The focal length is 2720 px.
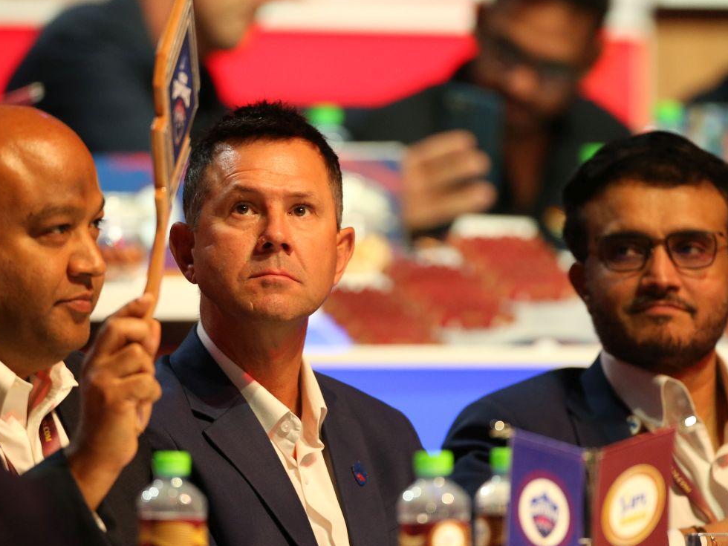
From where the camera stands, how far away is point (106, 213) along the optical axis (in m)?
7.94

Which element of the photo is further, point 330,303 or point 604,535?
point 330,303

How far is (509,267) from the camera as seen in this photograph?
28.6ft

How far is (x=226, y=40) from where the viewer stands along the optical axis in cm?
1294

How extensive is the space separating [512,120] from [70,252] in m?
8.40

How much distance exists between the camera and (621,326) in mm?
5560

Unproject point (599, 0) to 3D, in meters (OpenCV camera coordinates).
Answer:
(1.11, -1.29, 12.88)

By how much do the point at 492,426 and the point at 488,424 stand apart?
6cm

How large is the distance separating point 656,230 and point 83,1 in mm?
7131

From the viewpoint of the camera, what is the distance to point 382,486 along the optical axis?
488cm

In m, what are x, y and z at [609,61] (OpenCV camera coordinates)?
(1.27, -1.10, 14.07)

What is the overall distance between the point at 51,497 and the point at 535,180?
9452 millimetres

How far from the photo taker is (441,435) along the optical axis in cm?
730

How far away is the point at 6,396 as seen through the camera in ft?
13.5

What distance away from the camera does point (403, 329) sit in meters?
7.90

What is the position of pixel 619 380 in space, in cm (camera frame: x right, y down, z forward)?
(53, 22, 559)

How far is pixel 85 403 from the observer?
140 inches

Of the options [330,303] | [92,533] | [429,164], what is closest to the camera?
[92,533]

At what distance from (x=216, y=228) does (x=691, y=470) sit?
1.26 meters

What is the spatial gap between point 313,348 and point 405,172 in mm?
3053

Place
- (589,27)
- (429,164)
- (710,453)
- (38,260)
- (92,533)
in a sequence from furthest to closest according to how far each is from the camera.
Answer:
1. (589,27)
2. (429,164)
3. (710,453)
4. (38,260)
5. (92,533)

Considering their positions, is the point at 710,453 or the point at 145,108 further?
the point at 145,108
